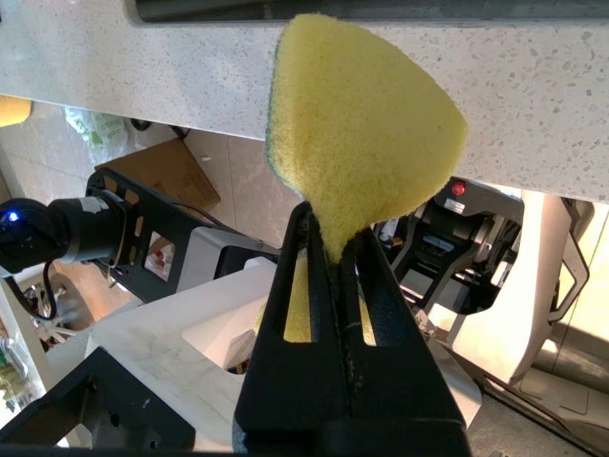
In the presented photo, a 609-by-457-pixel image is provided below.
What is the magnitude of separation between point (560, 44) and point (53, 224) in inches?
21.04

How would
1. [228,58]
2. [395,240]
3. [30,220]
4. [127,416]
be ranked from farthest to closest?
[395,240]
[30,220]
[228,58]
[127,416]

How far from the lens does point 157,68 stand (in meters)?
0.439

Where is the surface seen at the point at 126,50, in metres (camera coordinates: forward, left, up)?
(0.455, 0.193, 0.193)

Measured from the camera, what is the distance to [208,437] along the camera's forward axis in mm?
233

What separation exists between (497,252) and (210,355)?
0.904m

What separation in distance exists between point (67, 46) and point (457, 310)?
1011 millimetres

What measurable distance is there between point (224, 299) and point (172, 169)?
1406mm

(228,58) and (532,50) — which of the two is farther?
(228,58)

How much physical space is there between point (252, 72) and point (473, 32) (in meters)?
0.183

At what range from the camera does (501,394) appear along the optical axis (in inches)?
15.32

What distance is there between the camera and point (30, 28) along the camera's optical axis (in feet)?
1.777

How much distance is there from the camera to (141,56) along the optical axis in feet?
1.462

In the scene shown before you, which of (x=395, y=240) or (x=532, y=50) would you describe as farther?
(x=395, y=240)

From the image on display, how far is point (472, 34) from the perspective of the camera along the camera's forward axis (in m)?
0.269

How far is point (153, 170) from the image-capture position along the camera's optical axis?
1.614m

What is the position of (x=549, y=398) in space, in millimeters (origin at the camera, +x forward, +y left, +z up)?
(1118, -631, -438)

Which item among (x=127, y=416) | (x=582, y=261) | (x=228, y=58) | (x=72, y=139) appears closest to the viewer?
(x=127, y=416)

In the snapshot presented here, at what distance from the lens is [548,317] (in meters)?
0.986

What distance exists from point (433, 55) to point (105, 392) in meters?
0.301

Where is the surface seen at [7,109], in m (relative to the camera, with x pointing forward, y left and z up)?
(2.131, 1.527, 0.613)

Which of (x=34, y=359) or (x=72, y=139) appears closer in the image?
(x=34, y=359)

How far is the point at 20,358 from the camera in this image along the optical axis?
1.304 metres
